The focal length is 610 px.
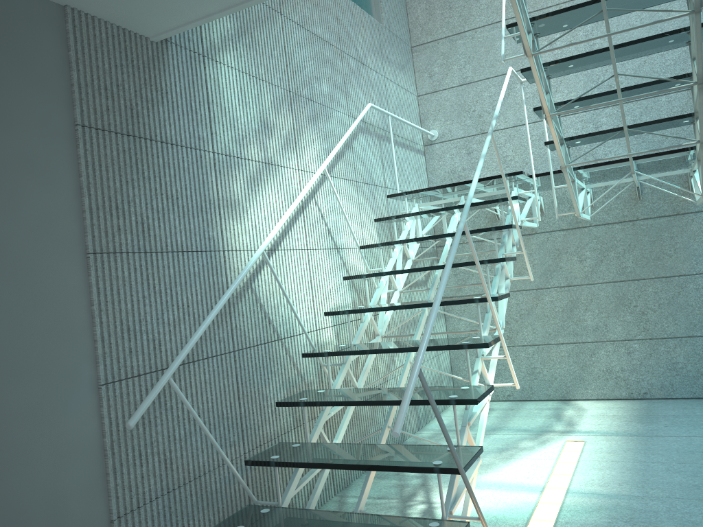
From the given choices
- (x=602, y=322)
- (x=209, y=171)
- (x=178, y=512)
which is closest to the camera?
(x=178, y=512)

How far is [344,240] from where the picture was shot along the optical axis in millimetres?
3416

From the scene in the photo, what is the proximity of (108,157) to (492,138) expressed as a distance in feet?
5.33

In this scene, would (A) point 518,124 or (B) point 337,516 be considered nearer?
(B) point 337,516

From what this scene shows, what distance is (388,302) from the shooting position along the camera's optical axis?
12.6 feet

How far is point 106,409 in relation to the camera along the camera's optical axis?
1.85 meters

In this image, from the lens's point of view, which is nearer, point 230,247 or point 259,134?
point 230,247

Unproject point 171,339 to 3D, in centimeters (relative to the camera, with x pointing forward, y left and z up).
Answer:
(213, 63, -34)

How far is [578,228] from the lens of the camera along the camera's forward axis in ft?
14.1

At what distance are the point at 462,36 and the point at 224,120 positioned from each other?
9.05 ft

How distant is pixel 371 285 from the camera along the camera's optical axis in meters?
3.63

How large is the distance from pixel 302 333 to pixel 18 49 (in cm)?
168

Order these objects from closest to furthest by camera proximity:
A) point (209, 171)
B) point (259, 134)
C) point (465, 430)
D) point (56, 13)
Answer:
point (56, 13)
point (465, 430)
point (209, 171)
point (259, 134)

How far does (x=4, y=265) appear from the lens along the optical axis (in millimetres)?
1638

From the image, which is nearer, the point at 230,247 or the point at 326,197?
the point at 230,247

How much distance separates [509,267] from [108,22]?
2.20 metres

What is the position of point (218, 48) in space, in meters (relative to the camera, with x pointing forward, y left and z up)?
(2.60, 0.57, 0.83)

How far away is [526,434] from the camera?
3.62 meters

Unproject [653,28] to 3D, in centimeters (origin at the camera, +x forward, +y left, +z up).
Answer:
(409, -203, 144)

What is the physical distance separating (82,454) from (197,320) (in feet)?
2.04

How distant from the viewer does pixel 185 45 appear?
7.90 ft

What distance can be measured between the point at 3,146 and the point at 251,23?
148cm

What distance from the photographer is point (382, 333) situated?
125 inches
